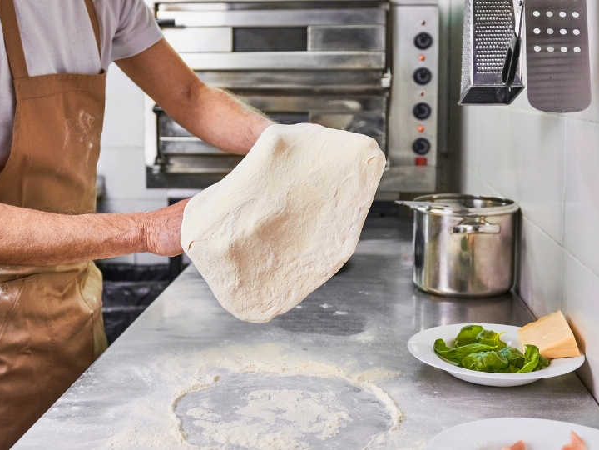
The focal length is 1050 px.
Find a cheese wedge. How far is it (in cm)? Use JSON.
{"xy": [551, 337], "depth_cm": 169.3}
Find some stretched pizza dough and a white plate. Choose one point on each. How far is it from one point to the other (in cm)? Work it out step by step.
Stretched pizza dough: pixel (282, 218), depth: about 152.4 cm
White plate: pixel (485, 378), depth: about 160.6 cm
Offset across the image: about 39.6 cm
Depth offset = 160.6 - 152.4 = 8.2 cm
Distance = sqrt(offset across the image^2 + depth offset^2) = sqrt(39.6^2 + 8.2^2) = 40.4 cm
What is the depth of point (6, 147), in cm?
183.3
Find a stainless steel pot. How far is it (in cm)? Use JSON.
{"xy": [463, 244], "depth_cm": 204.9}
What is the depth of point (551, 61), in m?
1.590
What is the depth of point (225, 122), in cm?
214.1
